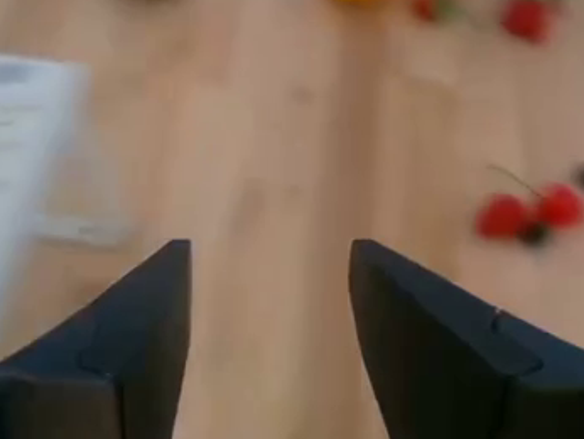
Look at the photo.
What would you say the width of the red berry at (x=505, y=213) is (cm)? 2.7
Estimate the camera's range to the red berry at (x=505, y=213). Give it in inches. 11.8
